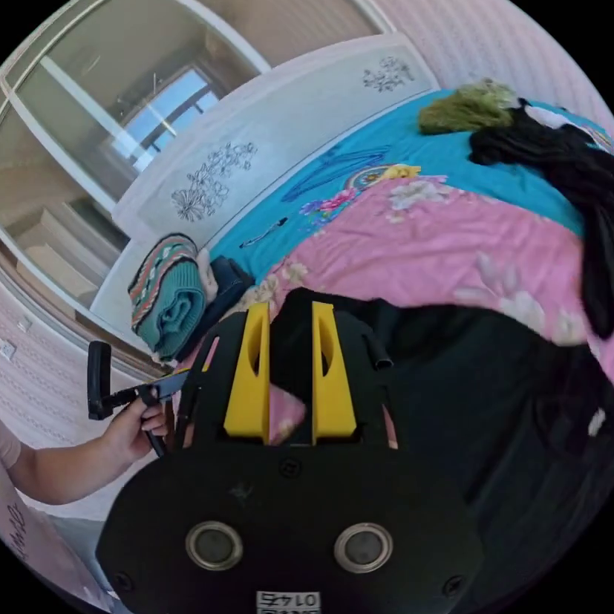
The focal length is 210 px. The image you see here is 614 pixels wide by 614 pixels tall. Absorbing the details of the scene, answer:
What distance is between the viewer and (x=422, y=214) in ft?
1.023

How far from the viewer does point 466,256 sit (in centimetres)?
22.7

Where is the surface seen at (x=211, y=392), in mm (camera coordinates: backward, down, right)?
(-66, 31, -34)

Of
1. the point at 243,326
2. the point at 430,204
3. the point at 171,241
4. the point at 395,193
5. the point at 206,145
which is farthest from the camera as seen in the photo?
the point at 206,145

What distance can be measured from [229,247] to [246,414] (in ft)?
2.526

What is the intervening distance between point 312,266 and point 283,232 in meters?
0.241

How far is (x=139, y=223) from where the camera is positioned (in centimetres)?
65.8

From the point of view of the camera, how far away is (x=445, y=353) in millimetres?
181

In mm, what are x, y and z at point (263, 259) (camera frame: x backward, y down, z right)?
(-550, -130, -119)

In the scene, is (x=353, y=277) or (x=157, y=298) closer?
(x=353, y=277)

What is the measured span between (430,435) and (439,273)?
193 mm

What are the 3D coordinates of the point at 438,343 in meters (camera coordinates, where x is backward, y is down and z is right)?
(-0.191, 0.038, 0.137)

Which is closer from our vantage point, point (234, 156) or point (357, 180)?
point (357, 180)

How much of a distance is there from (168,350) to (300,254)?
1.240 feet

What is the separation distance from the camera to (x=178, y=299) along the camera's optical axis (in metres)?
0.376

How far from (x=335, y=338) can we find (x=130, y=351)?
183.7cm

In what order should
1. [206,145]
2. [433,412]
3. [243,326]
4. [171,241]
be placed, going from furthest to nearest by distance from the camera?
[206,145] > [171,241] > [433,412] > [243,326]

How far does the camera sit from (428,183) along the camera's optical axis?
350 millimetres

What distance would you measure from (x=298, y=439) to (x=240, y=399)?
193 mm

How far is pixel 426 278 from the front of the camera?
0.823 ft

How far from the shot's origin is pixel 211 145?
0.607 m

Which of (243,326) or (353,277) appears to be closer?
(243,326)

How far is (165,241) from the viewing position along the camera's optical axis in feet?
1.565
